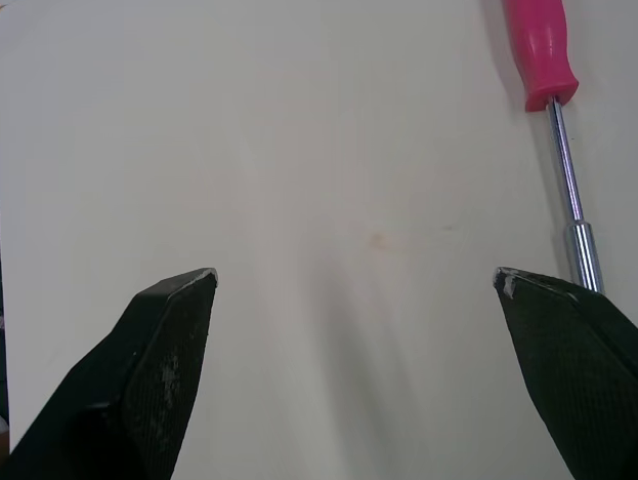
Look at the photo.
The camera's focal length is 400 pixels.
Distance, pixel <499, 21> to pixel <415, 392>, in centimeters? 18.1 cm
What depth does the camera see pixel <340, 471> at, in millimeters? 168 mm
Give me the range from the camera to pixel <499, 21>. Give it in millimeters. 197 mm
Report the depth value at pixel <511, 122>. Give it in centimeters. 18.4 cm
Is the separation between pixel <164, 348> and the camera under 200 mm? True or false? True
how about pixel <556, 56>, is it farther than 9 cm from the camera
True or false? True
